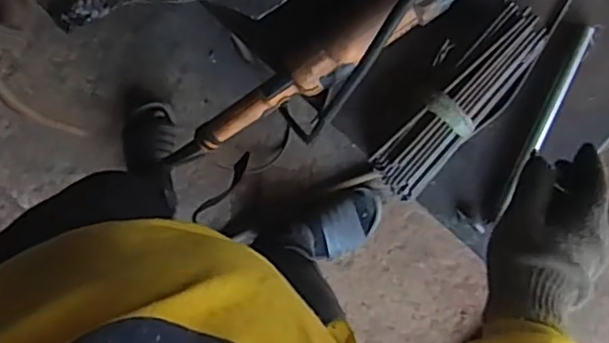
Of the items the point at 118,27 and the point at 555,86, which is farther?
the point at 118,27

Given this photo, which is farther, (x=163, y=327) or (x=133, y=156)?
(x=133, y=156)

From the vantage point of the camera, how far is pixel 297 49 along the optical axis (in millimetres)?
688

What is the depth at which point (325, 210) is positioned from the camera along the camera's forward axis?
120.7 cm

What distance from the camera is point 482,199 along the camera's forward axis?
2.336 feet

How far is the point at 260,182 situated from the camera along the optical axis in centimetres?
127.0

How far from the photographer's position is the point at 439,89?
69.1 cm

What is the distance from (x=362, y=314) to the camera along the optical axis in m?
1.276

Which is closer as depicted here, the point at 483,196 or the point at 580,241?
the point at 580,241

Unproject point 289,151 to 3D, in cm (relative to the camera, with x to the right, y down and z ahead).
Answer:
(-3.0, -4.2, 124.6)

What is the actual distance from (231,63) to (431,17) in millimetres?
628

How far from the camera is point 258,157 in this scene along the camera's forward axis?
1.256 meters

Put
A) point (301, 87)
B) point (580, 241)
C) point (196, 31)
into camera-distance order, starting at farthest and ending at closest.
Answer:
point (196, 31), point (301, 87), point (580, 241)

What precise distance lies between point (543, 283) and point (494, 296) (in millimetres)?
39

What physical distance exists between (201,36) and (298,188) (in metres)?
0.358

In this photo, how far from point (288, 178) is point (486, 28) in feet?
2.122

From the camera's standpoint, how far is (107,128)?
1.252 metres

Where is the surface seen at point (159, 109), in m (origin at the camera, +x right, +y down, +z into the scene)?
(-0.286, -0.122, 1.220)

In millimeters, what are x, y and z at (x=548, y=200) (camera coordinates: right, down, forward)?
(191, 21, 495)

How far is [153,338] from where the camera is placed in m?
0.258

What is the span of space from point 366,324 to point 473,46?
74.2 cm

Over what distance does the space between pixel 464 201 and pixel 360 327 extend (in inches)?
24.72

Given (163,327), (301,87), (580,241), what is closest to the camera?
(163,327)
